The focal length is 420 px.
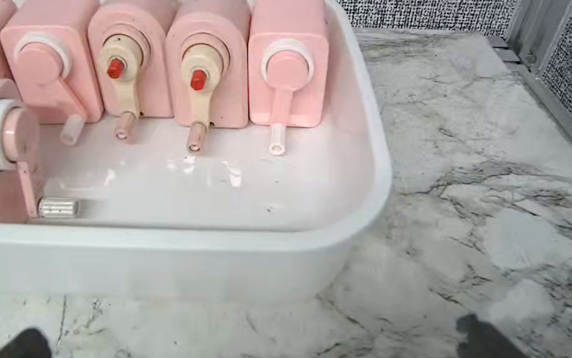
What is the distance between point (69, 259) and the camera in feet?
0.567

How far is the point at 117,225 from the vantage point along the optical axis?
0.253 m

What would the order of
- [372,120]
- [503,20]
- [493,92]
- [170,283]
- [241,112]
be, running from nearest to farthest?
[170,283]
[372,120]
[241,112]
[493,92]
[503,20]

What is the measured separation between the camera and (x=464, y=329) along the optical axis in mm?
229

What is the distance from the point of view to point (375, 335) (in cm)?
22.3

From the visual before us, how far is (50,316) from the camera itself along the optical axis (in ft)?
0.706

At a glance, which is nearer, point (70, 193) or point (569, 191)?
point (70, 193)

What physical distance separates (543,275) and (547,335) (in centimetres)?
3.5

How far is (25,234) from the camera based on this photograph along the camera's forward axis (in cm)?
16.1

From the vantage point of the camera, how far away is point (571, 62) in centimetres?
45.0

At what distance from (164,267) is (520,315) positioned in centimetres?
18.3

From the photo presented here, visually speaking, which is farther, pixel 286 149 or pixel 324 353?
pixel 286 149

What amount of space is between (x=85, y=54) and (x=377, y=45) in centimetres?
28.3

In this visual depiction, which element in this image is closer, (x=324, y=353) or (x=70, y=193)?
(x=324, y=353)

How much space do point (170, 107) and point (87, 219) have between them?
3.81 inches

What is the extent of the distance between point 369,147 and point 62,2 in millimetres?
236

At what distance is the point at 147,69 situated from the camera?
0.907 feet

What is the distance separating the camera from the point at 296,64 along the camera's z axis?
0.263 m

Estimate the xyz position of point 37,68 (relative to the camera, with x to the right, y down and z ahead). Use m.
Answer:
(-0.165, -0.068, 0.257)

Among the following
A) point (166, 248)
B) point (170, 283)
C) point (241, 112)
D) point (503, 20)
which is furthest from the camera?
point (503, 20)

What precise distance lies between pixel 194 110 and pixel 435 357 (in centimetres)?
18.6

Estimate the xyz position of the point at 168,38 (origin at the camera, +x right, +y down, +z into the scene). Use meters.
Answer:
(-0.078, -0.087, 0.260)

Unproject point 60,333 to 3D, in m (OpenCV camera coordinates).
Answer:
(-0.112, 0.069, 0.210)
